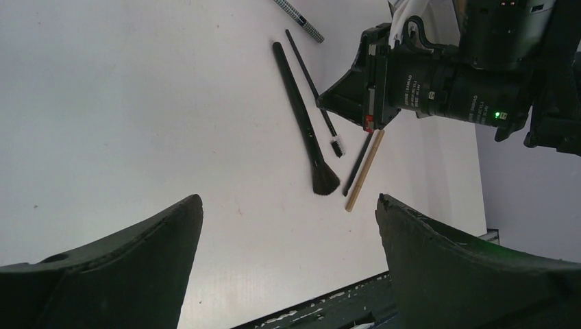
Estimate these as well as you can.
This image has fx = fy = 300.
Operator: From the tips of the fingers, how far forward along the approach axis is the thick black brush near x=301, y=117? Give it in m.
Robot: About 0.188m along the axis.
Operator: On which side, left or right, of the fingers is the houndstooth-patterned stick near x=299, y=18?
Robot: Right, as far as I can tell.
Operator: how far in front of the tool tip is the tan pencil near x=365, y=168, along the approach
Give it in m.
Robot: The tan pencil near x=365, y=168: 0.188m.
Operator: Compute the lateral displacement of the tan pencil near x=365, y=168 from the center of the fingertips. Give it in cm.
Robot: Something like 10.9cm to the right.
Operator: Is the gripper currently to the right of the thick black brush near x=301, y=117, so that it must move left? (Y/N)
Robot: N.
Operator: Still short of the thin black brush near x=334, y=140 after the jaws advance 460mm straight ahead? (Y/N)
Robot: N.
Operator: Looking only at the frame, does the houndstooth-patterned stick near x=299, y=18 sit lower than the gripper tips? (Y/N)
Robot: N.
